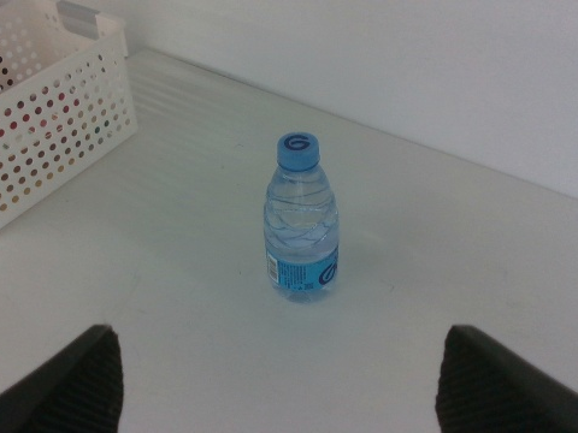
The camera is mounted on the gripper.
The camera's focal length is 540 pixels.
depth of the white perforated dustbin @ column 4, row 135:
0.524 m
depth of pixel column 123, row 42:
0.608 m
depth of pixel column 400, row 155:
0.654 m
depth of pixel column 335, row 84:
0.694 m
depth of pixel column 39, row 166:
0.582 m
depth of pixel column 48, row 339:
0.484 m
